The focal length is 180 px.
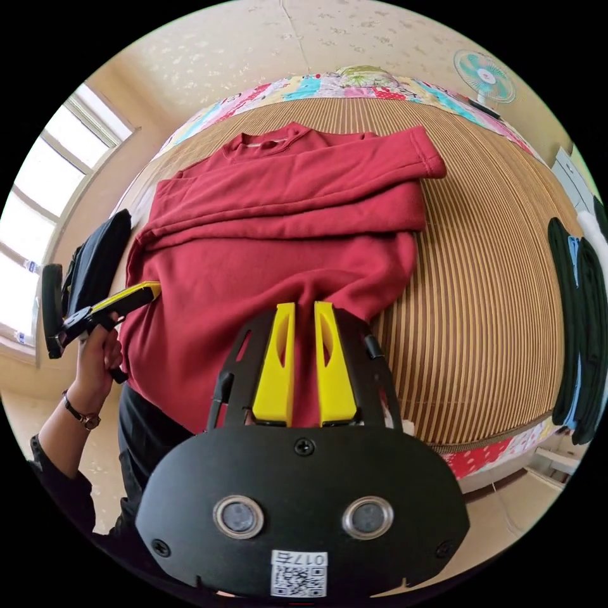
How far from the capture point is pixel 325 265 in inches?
6.27

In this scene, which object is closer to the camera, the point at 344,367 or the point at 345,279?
the point at 344,367

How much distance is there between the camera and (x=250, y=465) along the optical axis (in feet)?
0.127

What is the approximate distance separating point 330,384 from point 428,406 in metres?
0.124

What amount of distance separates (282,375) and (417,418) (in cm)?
13.7

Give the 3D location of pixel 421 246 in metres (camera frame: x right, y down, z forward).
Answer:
(0.131, -0.070, 0.161)

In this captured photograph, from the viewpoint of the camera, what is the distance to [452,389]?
0.117 metres

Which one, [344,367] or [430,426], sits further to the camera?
[430,426]

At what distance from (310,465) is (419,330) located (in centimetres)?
14.8

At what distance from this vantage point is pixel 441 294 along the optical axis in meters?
0.143

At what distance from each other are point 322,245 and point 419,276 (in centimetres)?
10.4

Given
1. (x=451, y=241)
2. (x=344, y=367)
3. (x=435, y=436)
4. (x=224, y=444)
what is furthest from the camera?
(x=451, y=241)

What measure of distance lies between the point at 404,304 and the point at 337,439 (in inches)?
5.60

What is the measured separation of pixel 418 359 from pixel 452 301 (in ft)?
0.228

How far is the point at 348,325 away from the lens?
0.097m

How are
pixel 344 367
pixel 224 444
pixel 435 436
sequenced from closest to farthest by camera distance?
pixel 224 444, pixel 344 367, pixel 435 436

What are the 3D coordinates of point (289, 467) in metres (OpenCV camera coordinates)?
(-0.004, 0.045, 0.039)

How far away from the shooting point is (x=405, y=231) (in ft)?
0.491

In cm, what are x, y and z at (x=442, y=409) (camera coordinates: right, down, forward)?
(12.7, 8.9, 11.5)

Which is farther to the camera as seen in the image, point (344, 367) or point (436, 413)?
point (436, 413)

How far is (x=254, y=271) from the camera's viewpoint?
162 millimetres

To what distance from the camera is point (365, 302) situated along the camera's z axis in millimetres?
132

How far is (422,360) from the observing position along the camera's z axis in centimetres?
13.3
